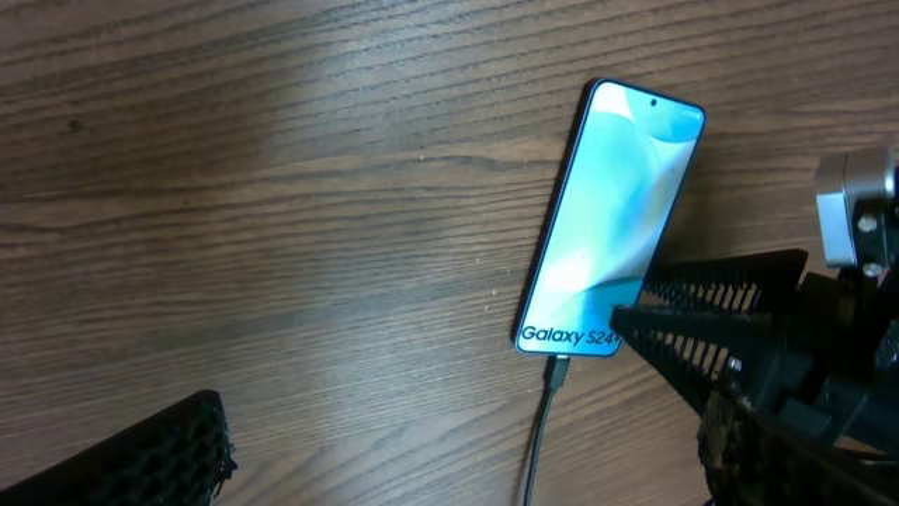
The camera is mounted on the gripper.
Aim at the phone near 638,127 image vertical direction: up
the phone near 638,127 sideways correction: right by 10 centimetres
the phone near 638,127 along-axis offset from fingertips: 17 centimetres
